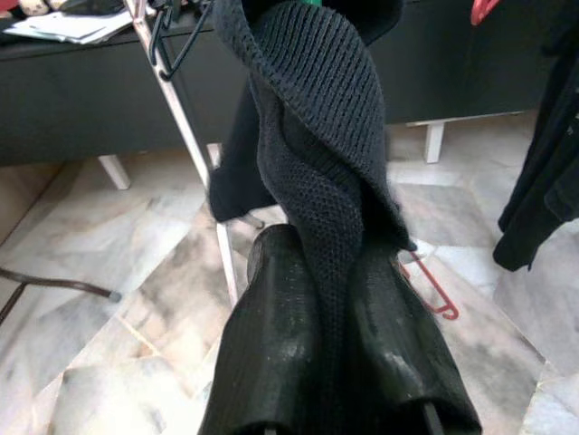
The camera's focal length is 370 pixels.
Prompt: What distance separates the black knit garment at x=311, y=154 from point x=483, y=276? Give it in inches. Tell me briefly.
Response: approx 37.5in

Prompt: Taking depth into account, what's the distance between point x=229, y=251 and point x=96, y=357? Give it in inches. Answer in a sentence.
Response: My estimate is 18.0in.

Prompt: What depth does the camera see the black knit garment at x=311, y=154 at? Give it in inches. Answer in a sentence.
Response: I'd say 2.8in.

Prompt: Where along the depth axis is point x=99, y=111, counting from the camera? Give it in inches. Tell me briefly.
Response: Close to 39.3in.

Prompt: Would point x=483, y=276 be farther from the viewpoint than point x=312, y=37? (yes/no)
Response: yes

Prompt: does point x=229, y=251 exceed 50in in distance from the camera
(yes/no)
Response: no

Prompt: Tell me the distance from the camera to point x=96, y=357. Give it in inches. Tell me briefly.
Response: Maybe 34.6in.

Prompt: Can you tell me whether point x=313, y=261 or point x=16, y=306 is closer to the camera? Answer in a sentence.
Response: That's point x=313, y=261.

